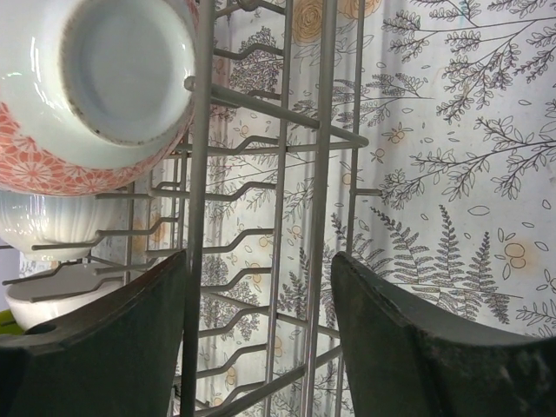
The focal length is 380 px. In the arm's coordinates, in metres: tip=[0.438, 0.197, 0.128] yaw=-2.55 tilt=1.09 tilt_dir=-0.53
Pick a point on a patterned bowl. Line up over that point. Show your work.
Patterned bowl: pixel (42, 99)
Where the gripper would land: (384, 247)
Error right in the picture ≈ -0.014 m
Error up in the picture ≈ 0.048 m
Picture right, in the arm's axes = (cos(yaw), sin(yaw)) = (cos(-2.55), sin(-2.55)) = (-0.830, -0.558)
Picture up, in the arm's axes = (-sin(yaw), cos(yaw)) = (0.558, -0.830)
Move = error right × picture right + error up × picture up = -0.014 × (-0.830, -0.558) + 0.048 × (0.558, -0.830) = (0.038, -0.032) m
New position = tip + move = (0.438, 0.197) + (0.038, -0.032) = (0.476, 0.165) m
Length of the move = √(0.038² + (-0.032)²) = 0.050 m
Lined up before moving (within 0.02 m)? 0.050 ≥ 0.02, so no
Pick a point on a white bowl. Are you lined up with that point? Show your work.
White bowl: pixel (75, 280)
Where the gripper would land: (384, 247)
Error right in the picture ≈ -0.286 m
Error up in the picture ≈ -0.035 m
Picture right, in the arm's axes = (cos(yaw), sin(yaw)) = (cos(-2.55), sin(-2.55)) = (-0.830, -0.558)
Picture up, in the arm's axes = (-sin(yaw), cos(yaw)) = (0.558, -0.830)
Move = error right × picture right + error up × picture up = -0.286 × (-0.830, -0.558) + (-0.035) × (0.558, -0.830) = (0.218, 0.189) m
New position = tip + move = (0.438, 0.197) + (0.218, 0.189) = (0.656, 0.386) m
Length of the move = √(0.218² + 0.189²) = 0.289 m
Lined up (within 0.02 m)? 0.289 ≥ 0.02, so no
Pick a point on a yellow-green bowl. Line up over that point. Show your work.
Yellow-green bowl: pixel (1, 325)
Where the gripper would land: (384, 247)
Error right in the picture ≈ -0.311 m
Error up in the picture ≈ -0.074 m
Picture right, in the arm's axes = (cos(yaw), sin(yaw)) = (cos(-2.55), sin(-2.55)) = (-0.830, -0.558)
Picture up, in the arm's axes = (-sin(yaw), cos(yaw)) = (0.558, -0.830)
Move = error right × picture right + error up × picture up = -0.311 × (-0.830, -0.558) + (-0.074) × (0.558, -0.830) = (0.217, 0.235) m
New position = tip + move = (0.438, 0.197) + (0.217, 0.235) = (0.655, 0.432) m
Length of the move = √(0.217² + 0.235²) = 0.320 m
Lined up before moving (within 0.02 m)? 0.320 ≥ 0.02, so no
